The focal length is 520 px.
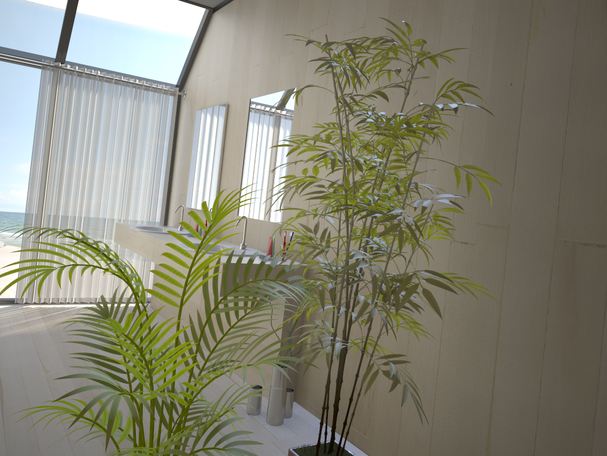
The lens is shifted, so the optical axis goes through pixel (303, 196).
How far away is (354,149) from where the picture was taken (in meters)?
2.74

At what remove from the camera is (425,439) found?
2.14m

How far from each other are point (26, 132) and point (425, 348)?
1386 centimetres

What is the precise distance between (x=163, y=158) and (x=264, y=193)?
6.24 ft

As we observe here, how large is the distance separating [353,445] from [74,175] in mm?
3411

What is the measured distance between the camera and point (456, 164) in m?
2.15

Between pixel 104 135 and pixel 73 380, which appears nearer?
pixel 73 380

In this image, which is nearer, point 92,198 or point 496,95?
point 496,95

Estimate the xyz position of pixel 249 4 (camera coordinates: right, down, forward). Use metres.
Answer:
(-0.41, -1.47, 4.03)

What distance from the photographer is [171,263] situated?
3381 millimetres

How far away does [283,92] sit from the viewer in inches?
136

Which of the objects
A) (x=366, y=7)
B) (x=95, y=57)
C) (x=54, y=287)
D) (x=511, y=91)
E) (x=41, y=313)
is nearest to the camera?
(x=511, y=91)

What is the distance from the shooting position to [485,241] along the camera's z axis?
1.99 m

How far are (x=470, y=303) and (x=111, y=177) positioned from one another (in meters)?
3.73

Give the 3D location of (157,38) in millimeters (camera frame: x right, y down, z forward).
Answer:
(-4057, -4402, 14628)

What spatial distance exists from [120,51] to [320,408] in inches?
536

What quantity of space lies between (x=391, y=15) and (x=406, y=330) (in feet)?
4.94

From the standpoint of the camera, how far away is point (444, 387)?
6.86 ft

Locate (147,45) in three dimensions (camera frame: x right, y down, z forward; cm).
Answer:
(-433, -418, 1455)

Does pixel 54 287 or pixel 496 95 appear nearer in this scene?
pixel 496 95

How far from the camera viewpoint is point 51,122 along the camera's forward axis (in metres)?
4.49

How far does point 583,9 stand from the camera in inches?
69.0

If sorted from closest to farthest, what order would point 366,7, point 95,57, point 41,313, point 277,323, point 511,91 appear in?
1. point 511,91
2. point 366,7
3. point 277,323
4. point 41,313
5. point 95,57
